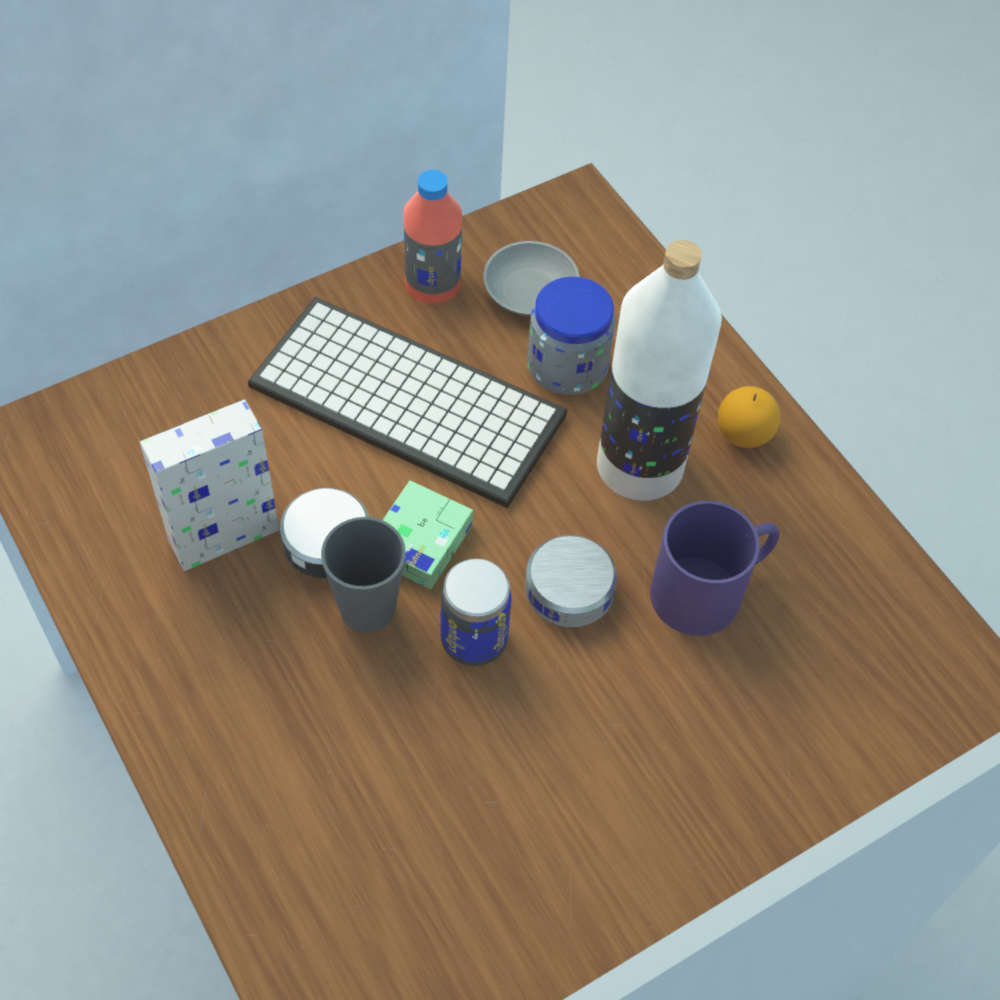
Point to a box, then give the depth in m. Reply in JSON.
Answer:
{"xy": [212, 484], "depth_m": 1.316}

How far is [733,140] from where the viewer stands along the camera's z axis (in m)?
3.069

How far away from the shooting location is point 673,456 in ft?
4.627

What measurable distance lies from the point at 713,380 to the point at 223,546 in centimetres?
53.4

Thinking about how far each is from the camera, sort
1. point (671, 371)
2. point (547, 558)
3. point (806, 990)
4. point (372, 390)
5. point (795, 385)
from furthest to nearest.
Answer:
point (795, 385), point (806, 990), point (372, 390), point (547, 558), point (671, 371)

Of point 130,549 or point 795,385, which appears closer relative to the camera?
point 130,549

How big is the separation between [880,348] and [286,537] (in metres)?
1.699

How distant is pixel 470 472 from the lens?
4.776 ft

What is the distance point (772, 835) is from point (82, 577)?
676 mm

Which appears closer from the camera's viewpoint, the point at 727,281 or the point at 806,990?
the point at 806,990

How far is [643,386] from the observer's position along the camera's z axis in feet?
4.320

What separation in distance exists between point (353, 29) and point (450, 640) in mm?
734

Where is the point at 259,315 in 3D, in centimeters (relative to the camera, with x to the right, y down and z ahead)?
(-25.6, -19.6, 157.5)

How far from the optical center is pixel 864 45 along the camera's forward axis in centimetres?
324.3

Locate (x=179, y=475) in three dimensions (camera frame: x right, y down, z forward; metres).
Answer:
(-0.277, -0.021, 1.281)

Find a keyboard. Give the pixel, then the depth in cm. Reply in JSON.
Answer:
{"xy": [410, 400], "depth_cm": 150.0}

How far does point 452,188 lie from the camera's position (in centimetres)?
195.2

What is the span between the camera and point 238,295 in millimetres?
1887

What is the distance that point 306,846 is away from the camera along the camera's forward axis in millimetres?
1263
